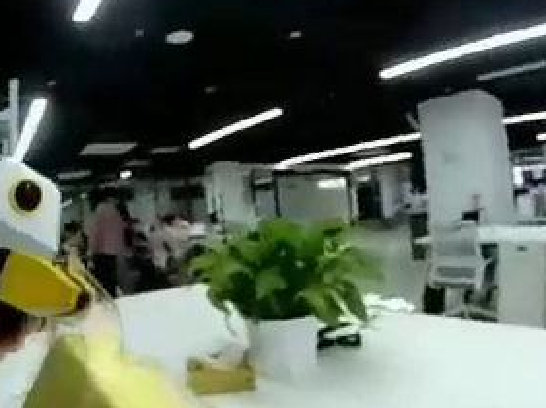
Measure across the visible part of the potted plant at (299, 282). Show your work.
Real size ~ 24.8 cm
Opposite edges: (245, 319), (354, 247)
Apparent size = sqrt((354 - 245)**2 + (319 - 247)**2) = 131 px
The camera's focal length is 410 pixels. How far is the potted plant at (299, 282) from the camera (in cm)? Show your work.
Depth = focal length * real size / apparent size = 410 * 24.8 / 131 = 77.6 cm
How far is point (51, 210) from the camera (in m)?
0.280
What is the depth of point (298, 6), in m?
2.803
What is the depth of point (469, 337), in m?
0.817
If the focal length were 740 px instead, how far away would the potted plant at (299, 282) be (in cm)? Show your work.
Depth = focal length * real size / apparent size = 740 * 24.8 / 131 = 140.1 cm
